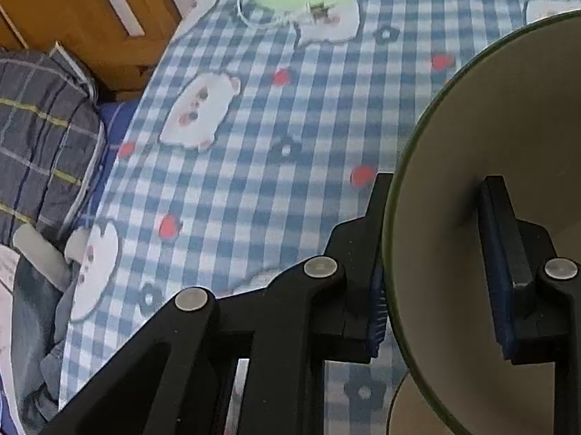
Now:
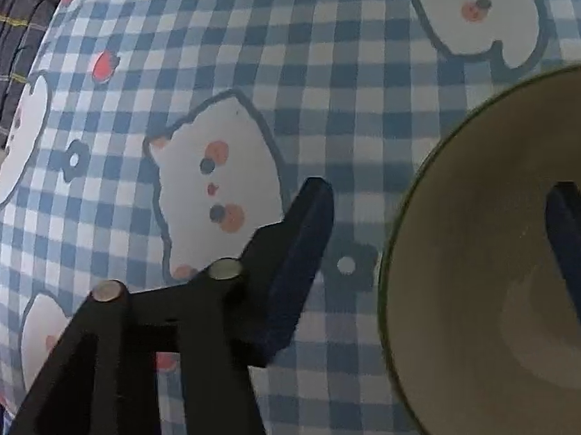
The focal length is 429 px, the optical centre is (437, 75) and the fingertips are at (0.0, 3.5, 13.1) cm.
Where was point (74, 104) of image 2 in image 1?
[144, 253]
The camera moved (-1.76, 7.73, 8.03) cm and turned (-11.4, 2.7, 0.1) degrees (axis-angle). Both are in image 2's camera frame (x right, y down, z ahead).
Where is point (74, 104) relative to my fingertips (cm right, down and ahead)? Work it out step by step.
In image 1: (144, 253)
Lens distortion: too large to triangulate
Depth ~ 21.3 cm
Right of the camera ~ -24.7 cm
Down from the camera ~ 2.0 cm
From the fingertips = (right, down, depth) - fingertips = (-24.7, 2.0, 21.3) - (0.0, 3.5, 13.1) = (-24.7, -1.5, 8.2) cm
Would the fingertips close on that exact spot? no
